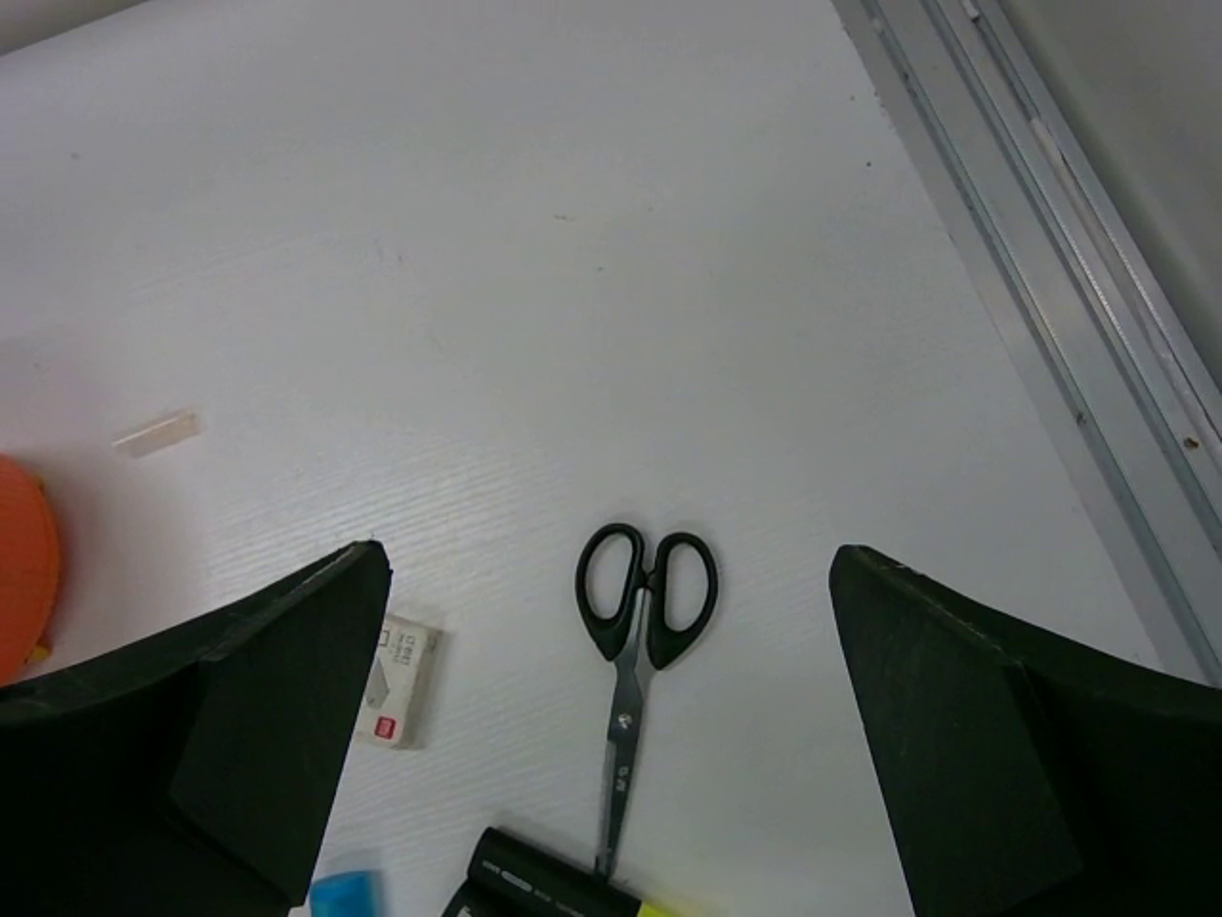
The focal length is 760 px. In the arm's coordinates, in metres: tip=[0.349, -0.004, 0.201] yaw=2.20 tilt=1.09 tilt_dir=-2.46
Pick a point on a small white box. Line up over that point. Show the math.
Small white box: pixel (400, 679)
Where the gripper would land: (657, 603)
Offset right in the picture ≈ -0.115 m
Offset up in the picture ≈ -0.032 m
Picture right, in the arm's axes = (cos(yaw), sin(yaw)) = (cos(2.20), sin(2.20)) = (-0.589, 0.808)
Picture up, in the arm's axes = (-sin(yaw), cos(yaw)) = (-0.808, -0.589)
Move = offset right × picture right + offset up × picture up = -0.115 × (-0.589, 0.808) + (-0.032) × (-0.808, -0.589) = (0.094, -0.074) m
Goal = tip + move = (0.349, -0.004) + (0.094, -0.074) = (0.443, -0.078) m
Distance to move = √(0.094² + (-0.074)²) = 0.120 m
Lined up before moving (within 0.02 m)? 0.120 ≥ 0.02, so no
